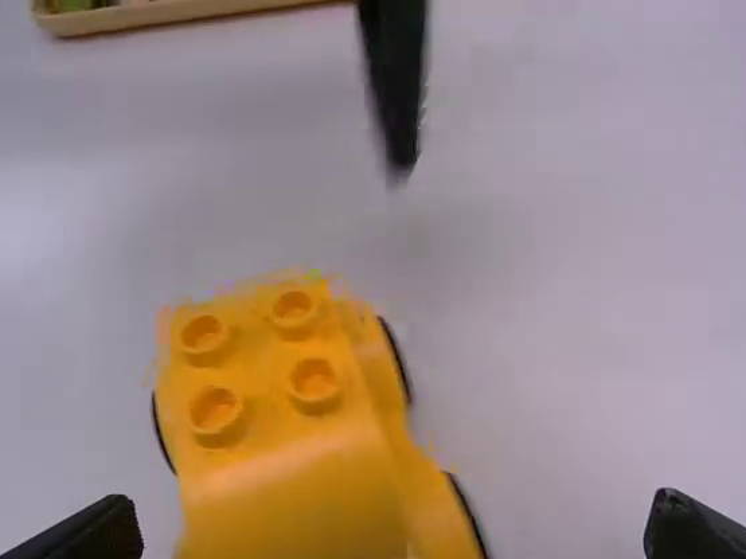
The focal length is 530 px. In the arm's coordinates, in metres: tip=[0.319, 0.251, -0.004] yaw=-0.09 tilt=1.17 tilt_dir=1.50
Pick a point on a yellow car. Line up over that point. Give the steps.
Yellow car: pixel (312, 458)
Spot straight below the gripper: (391, 521)
Offset right in the picture ≈ -0.011 m
Offset up in the picture ≈ 0.003 m
Picture right, in the arm's axes = (cos(yaw), sin(yaw)) = (cos(-0.09), sin(-0.09)) = (0.996, -0.090)
Picture up, in the arm's axes = (-sin(yaw), cos(yaw)) = (0.090, 0.996)
Move = offset right * picture right + offset up * picture up = -0.011 * (0.996, -0.090) + 0.003 * (0.090, 0.996) = (-0.011, 0.004) m
New position = tip + move = (0.319, 0.251) + (-0.011, 0.004) = (0.308, 0.255) m
Distance to move = sqrt((-0.011)^2 + 0.004^2) = 0.012 m
Lined up before moving (within 0.02 m)? 0.012 < 0.02, so yes
